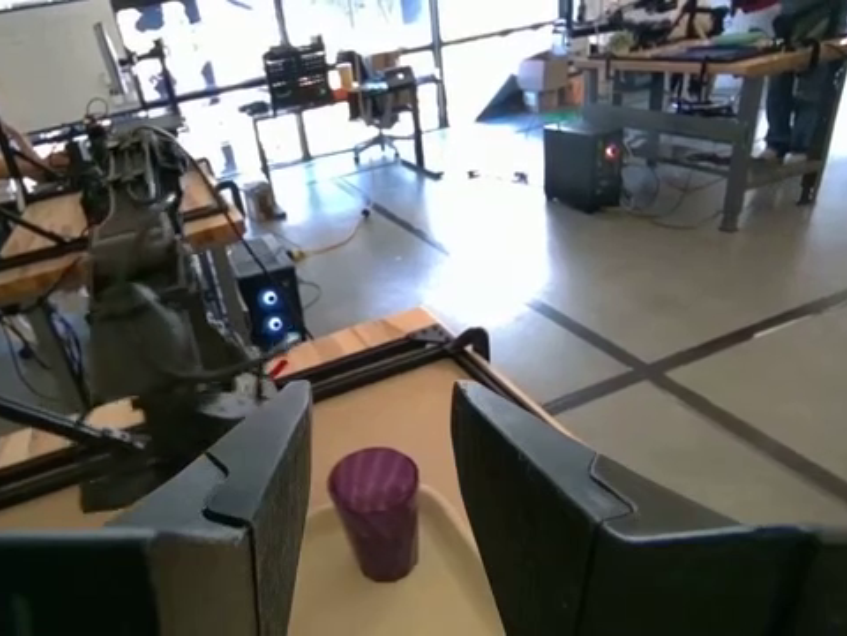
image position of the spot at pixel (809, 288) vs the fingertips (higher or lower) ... higher
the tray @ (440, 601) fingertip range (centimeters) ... 44.9
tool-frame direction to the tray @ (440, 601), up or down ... down
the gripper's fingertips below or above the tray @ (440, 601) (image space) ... above
